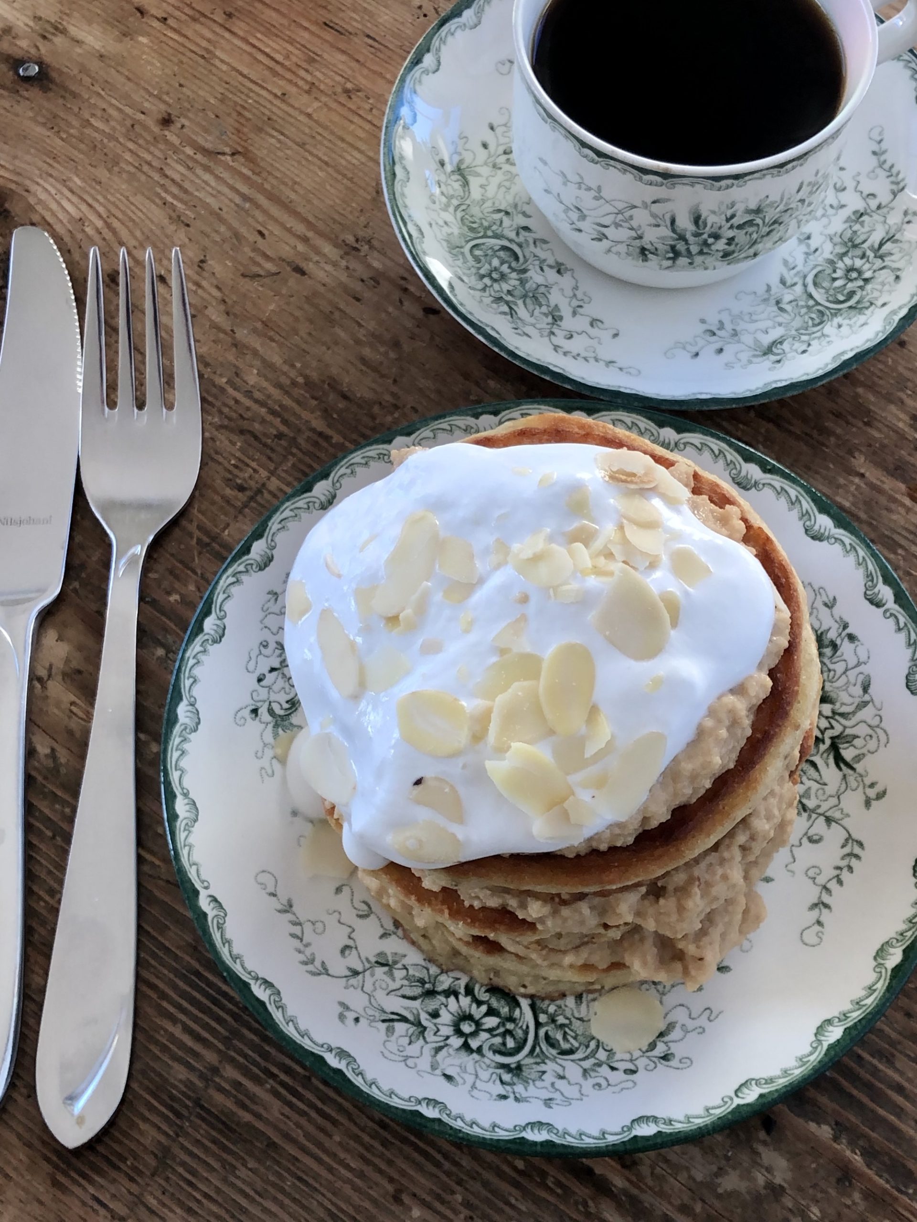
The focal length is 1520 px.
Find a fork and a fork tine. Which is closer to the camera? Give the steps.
Fork: pixel (103, 827), depth ≈ 33.5 cm
Fork tine: pixel (184, 342), depth ≈ 36.9 cm
Compare the depths: 33.5 < 36.9
Closer to the camera: fork
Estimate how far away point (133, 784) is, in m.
0.340
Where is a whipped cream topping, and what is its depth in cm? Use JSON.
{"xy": [512, 645], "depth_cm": 27.4}
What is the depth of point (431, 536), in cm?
28.4
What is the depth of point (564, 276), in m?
0.352
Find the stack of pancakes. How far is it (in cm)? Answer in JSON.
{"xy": [660, 853], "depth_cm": 28.0}
